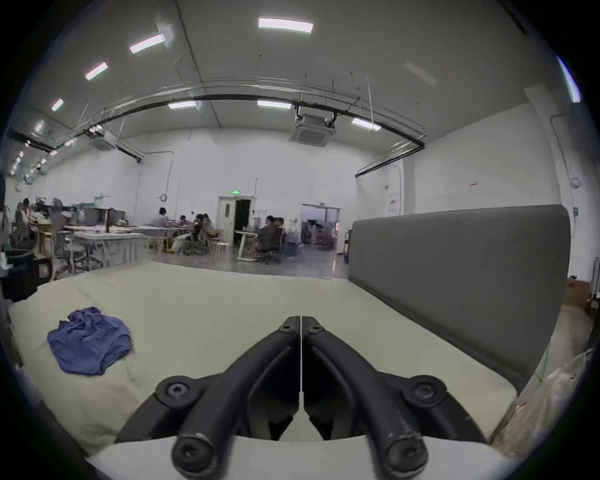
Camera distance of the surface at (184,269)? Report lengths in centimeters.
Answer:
Its depth is about 123 cm.
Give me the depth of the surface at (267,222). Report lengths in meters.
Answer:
Estimated at 4.60 m.
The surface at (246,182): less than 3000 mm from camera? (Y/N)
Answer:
N
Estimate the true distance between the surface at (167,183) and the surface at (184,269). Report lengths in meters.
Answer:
~7.44 m
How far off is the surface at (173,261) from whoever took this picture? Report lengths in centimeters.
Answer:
Estimated at 335 cm.
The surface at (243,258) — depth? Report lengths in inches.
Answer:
The camera is 176 in from the surface at (243,258).
